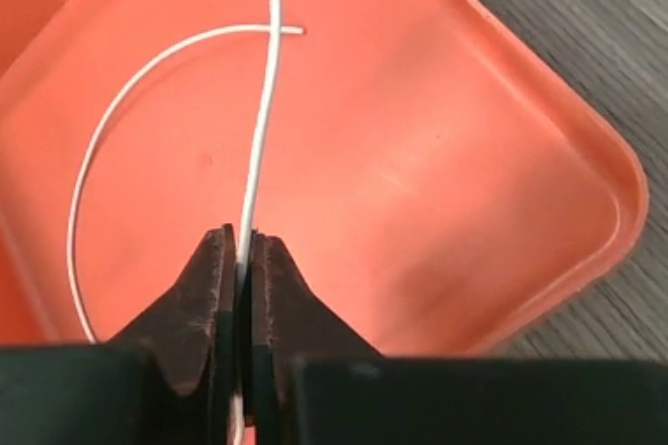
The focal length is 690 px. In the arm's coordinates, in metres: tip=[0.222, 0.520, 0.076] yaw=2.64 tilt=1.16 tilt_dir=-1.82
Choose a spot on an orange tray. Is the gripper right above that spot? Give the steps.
Orange tray: at (447, 192)
Where the gripper would land: (345, 269)
Gap right in the image ≈ 0.030 m
Gap up in the image ≈ 0.019 m
Image right, in the arm's axes = (cos(yaw), sin(yaw)) = (cos(2.64), sin(2.64)) = (-0.877, 0.481)
Image up, in the arm's axes = (-sin(yaw), cos(yaw)) = (-0.481, -0.877)
Move = gap right × image right + gap up × image up = 0.030 × (-0.877, 0.481) + 0.019 × (-0.481, -0.877) = (-0.035, -0.002) m
New position = tip + move = (0.222, 0.520) + (-0.035, -0.002) = (0.187, 0.518) m
Distance to move = √((-0.035)² + (-0.002)²) = 0.035 m
Lined up (within 0.02 m)? 0.035 ≥ 0.02, so no
